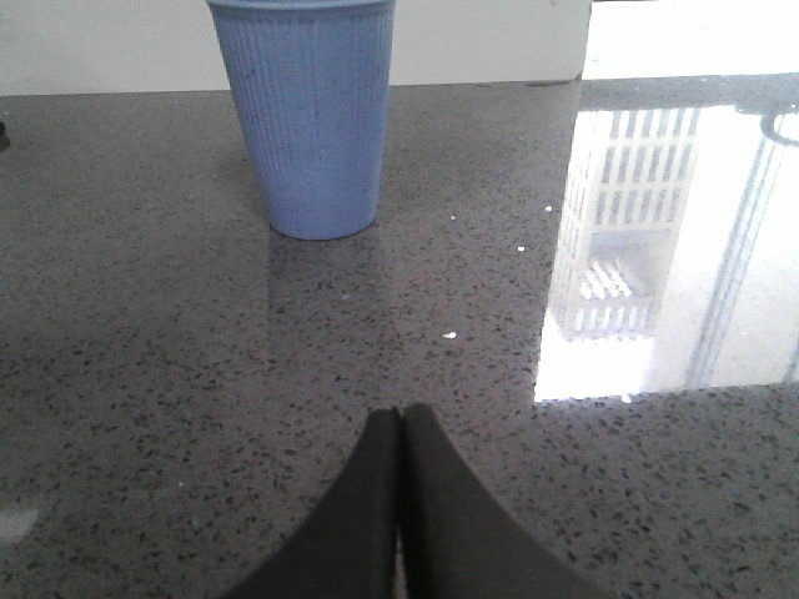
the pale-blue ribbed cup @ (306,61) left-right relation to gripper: left
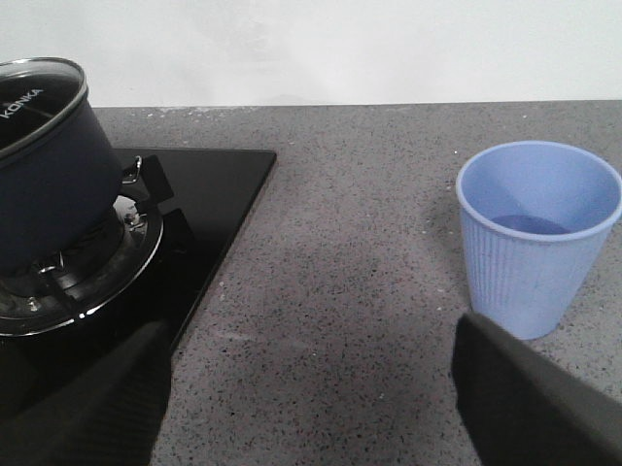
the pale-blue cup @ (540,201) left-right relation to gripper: right
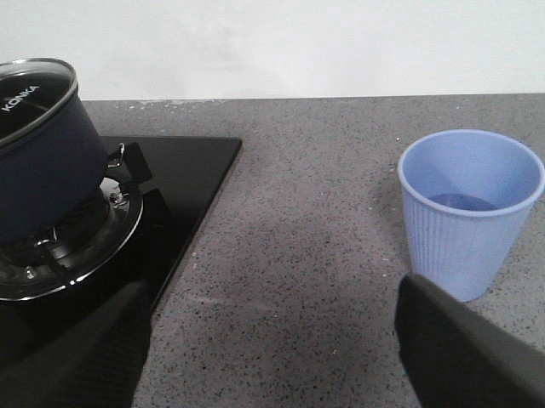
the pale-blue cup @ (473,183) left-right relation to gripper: right
